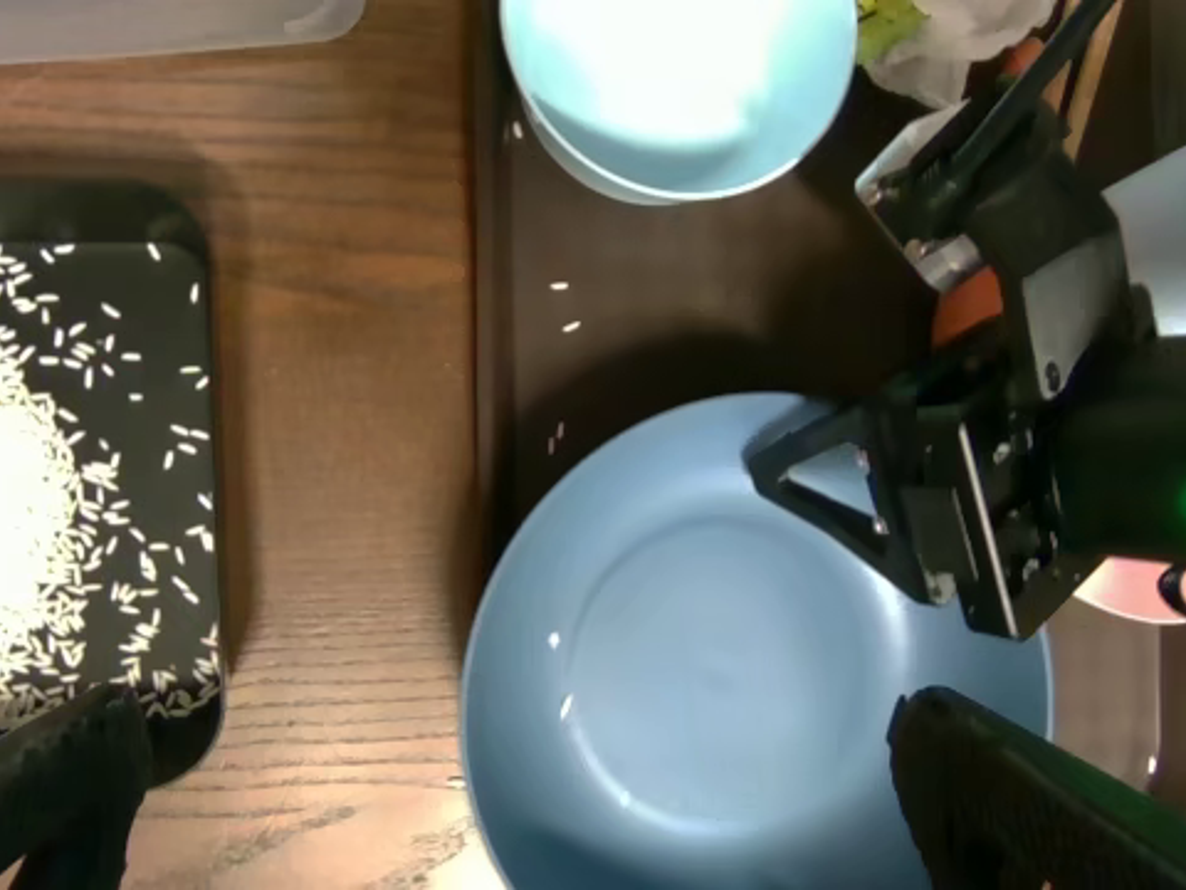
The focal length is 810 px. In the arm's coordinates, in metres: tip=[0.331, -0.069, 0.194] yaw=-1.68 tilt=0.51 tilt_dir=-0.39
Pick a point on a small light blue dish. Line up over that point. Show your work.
Small light blue dish: at (700, 653)
Spot straight below the gripper: (440, 557)
Gap right in the image ≈ 0.097 m
Gap up in the image ≈ -0.037 m
Image right, in the arm's axes = (cos(yaw), sin(yaw)) = (cos(-1.68), sin(-1.68)) = (-0.109, -0.994)
Image up, in the arm's axes = (-sin(yaw), cos(yaw)) = (0.994, -0.109)
Move = gap right * image right + gap up * image up = 0.097 * (-0.109, -0.994) + (-0.037) * (0.994, -0.109) = (-0.047, -0.092) m
Target = tip + move = (0.331, -0.069) + (-0.047, -0.092) = (0.284, -0.161) m
Distance to move = sqrt((-0.047)^2 + (-0.092)^2) = 0.103 m
Lined up before the move (within 0.02 m)? 0.103 >= 0.02, so no
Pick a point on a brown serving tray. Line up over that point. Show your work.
Brown serving tray: at (737, 295)
Spot straight below the gripper: (440, 557)
Gap right in the image ≈ 0.111 m
Gap up in the image ≈ 0.099 m
Image right, in the arm's axes = (cos(yaw), sin(yaw)) = (cos(-1.68), sin(-1.68)) = (-0.109, -0.994)
Image up, in the arm's axes = (-sin(yaw), cos(yaw)) = (0.994, -0.109)
Move = gap right * image right + gap up * image up = 0.111 * (-0.109, -0.994) + 0.099 * (0.994, -0.109) = (0.086, -0.121) m
Target = tip + move = (0.331, -0.069) + (0.086, -0.121) = (0.417, -0.190) m
Distance to move = sqrt(0.086^2 + (-0.121)^2) = 0.148 m
Lined up before the move (within 0.02 m)? 0.148 >= 0.02, so no
